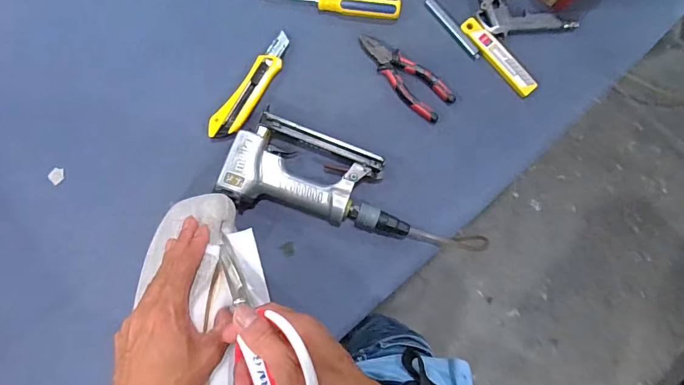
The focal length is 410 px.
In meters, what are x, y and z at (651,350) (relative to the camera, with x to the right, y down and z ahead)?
(0.935, 0.478, 1.231)

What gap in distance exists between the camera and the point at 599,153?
4.267 ft

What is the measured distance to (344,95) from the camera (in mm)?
565

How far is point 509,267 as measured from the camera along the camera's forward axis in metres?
1.26

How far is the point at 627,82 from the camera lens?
1.42 metres

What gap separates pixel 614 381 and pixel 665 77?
0.98 m

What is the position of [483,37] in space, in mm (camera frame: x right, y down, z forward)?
(198, -216, 571)

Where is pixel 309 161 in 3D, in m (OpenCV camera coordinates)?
(-0.044, -0.043, 0.555)

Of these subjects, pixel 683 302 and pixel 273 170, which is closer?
pixel 273 170

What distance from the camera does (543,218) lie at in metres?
1.27

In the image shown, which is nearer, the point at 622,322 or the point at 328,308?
the point at 328,308

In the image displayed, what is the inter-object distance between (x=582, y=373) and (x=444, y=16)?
1.19m

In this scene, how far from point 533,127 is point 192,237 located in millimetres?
477

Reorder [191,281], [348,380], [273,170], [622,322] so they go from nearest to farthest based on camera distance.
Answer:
[348,380] < [191,281] < [273,170] < [622,322]

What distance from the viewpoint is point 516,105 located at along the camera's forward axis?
573 mm

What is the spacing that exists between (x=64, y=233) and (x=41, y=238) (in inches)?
1.18

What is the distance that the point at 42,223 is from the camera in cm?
54.2

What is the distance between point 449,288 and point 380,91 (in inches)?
33.27

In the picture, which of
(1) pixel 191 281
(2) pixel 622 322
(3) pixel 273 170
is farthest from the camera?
(2) pixel 622 322

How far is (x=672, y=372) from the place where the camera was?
1226mm

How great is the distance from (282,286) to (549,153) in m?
1.16

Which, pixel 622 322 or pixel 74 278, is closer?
pixel 74 278

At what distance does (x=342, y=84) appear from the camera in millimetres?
567
